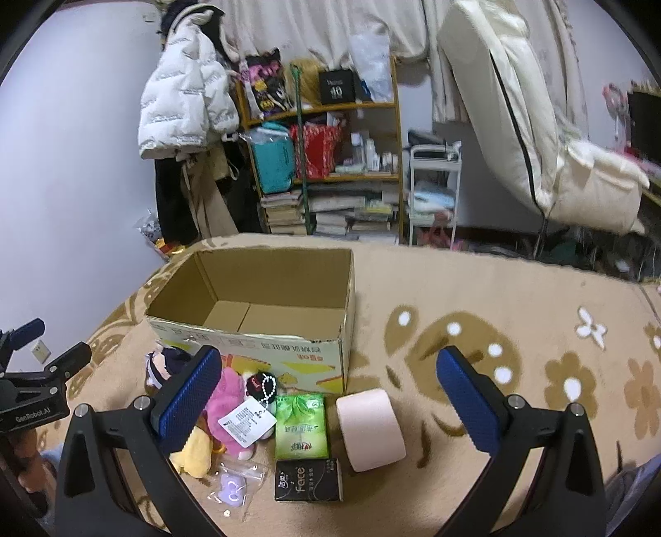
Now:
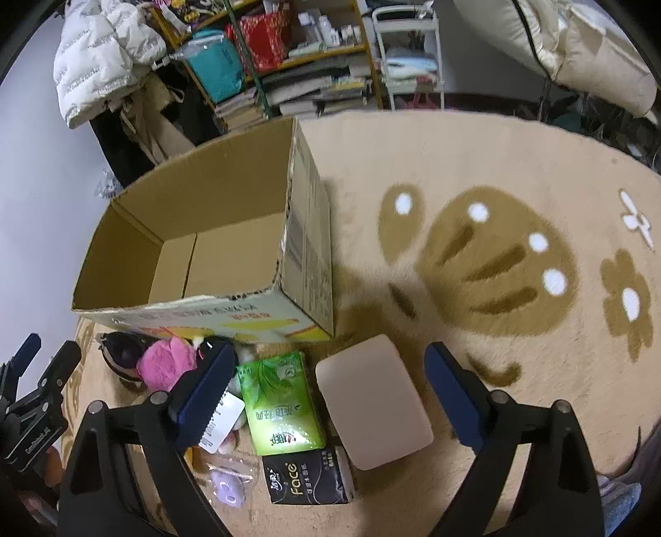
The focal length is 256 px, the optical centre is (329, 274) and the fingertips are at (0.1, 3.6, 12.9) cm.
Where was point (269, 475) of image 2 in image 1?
[280, 476]
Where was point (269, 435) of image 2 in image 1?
[291, 443]
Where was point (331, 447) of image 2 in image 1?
[333, 458]
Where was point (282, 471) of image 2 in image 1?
[292, 473]
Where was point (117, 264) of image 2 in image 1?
[184, 301]
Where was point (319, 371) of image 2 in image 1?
[340, 401]
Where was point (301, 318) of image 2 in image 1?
[338, 367]
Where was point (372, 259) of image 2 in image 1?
[377, 350]
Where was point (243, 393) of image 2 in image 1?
[278, 412]
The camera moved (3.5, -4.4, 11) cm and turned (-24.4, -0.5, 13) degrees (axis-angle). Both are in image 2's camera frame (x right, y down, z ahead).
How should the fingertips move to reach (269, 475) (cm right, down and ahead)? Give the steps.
Same point in image 1: (280, 476)
Lens distortion: large, but it has little effect on this depth
With the camera's turn undone = (280, 476) rotated by (24.4, 0.5, -13) degrees = (318, 342)
Shift in y = 342 - 475 = -133 px
Pixels from centre = 342 - 274 = 68 px
Depth = (focal length · move down - pixels from centre · move ahead) / shift = (256 · (-4.4) - 68 · 11) / (-133) = (-1126.4 - 748) / (-133) = -1874.4 / (-133) = 14.1 cm
Right of the camera ≈ -4.4 cm
Down from the camera ≈ 14.8 cm
From the fingertips = (right, down, depth) - fingertips = (-4.4, 14.8, 14.1) - (0.1, 3.6, 12.9) = (-4.5, 11.2, 1.2) cm
Between the fingers? no
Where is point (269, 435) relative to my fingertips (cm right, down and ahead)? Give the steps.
Same point in image 1: (291, 443)
Lens distortion: too large to triangulate
Depth by eye ≈ 15.1 cm
Right of the camera ≈ -4.3 cm
Down from the camera ≈ 11.4 cm
From the fingertips = (right, down, depth) - fingertips = (-4.3, 11.4, 15.1) - (0.1, 3.6, 12.9) = (-4.4, 7.8, 2.2) cm
Between the fingers? no
